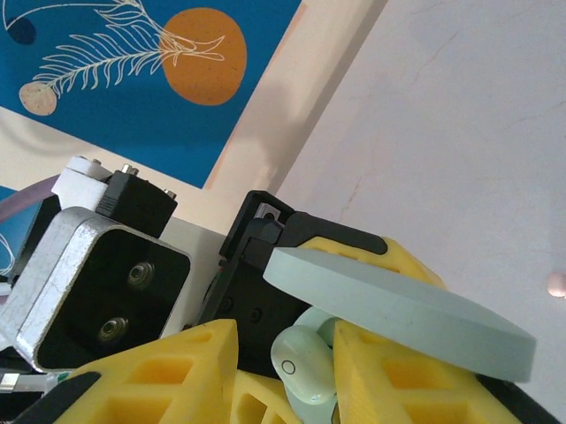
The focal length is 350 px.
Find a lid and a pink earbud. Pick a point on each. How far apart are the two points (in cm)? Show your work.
Lid: at (398, 300), depth: about 6.1 cm
Pink earbud: at (556, 284), depth: about 31.4 cm
Offset in the image plane: about 23.7 cm
Depth offset = 31.4 - 6.1 = 25.3 cm
Distance = sqrt(offset in the image plane^2 + depth offset^2) = sqrt(23.7^2 + 25.3^2) = 34.7 cm
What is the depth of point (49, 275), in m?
0.089
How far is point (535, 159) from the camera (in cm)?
36.4
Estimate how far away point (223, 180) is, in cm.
72.9
